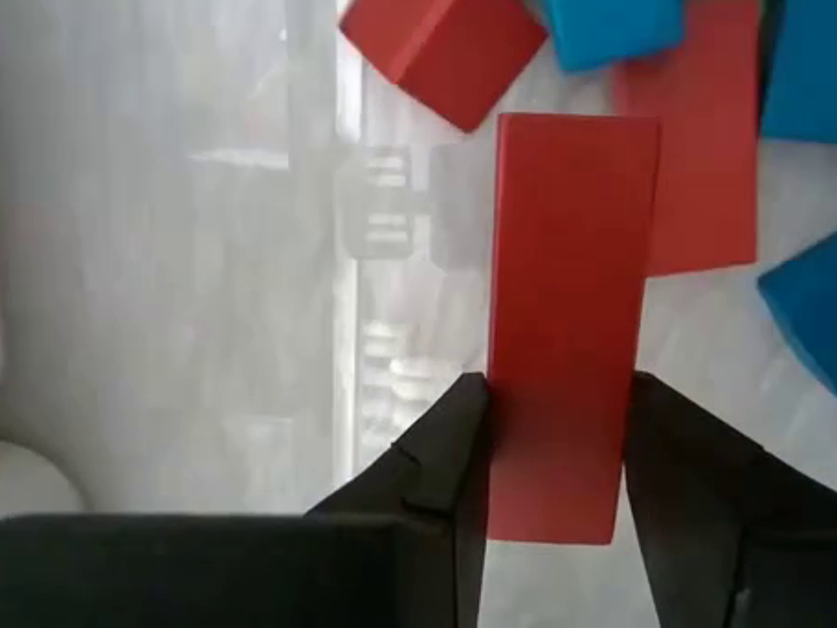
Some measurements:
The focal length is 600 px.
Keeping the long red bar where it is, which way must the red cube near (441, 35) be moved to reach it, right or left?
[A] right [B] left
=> A
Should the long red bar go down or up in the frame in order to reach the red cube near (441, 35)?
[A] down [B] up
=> B
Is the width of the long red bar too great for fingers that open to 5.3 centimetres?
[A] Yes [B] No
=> B
